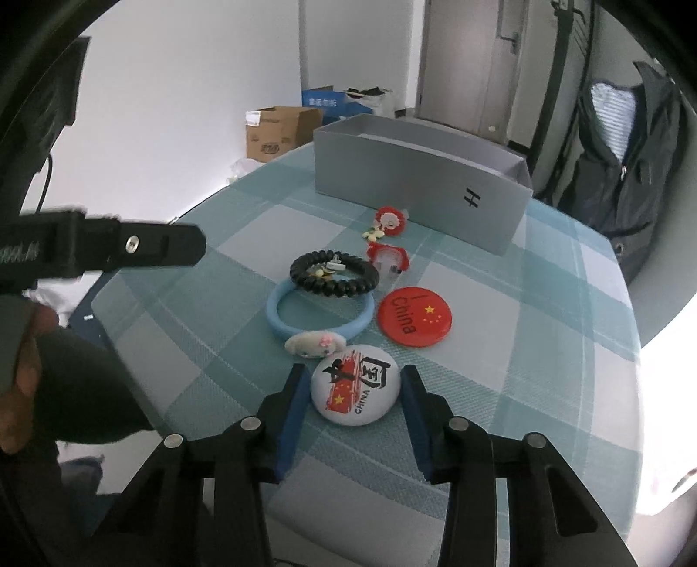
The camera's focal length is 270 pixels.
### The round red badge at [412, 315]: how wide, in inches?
1.7 in

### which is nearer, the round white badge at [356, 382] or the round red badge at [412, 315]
The round white badge

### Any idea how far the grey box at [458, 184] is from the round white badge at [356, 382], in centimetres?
15.2 cm

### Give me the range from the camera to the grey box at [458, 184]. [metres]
0.171 m

